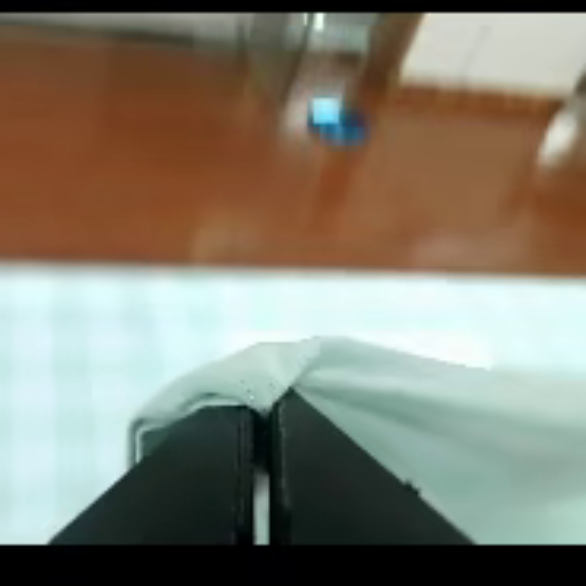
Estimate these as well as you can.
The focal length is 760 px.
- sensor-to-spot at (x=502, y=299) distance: 103.1 cm
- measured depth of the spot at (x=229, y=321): 86.6 cm
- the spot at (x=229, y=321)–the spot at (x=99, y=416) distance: 19.7 cm
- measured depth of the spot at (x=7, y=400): 71.3 cm
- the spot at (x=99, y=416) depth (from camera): 73.0 cm
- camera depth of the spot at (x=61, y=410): 72.3 cm
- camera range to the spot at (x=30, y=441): 69.0 cm
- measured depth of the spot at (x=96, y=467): 69.2 cm
